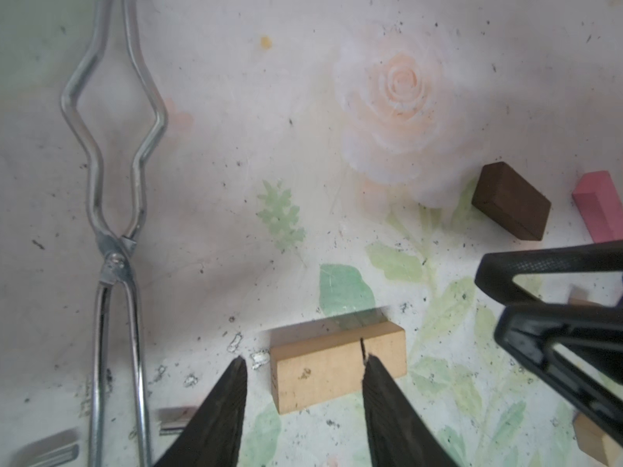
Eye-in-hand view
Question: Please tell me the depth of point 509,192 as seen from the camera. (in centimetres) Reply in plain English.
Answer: Close to 18.0 cm.

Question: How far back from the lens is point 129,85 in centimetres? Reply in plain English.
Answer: Approximately 11.1 cm.

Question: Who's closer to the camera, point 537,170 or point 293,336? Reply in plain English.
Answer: point 293,336

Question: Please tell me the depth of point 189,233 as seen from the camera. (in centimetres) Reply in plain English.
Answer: Somewhere near 12.1 cm.

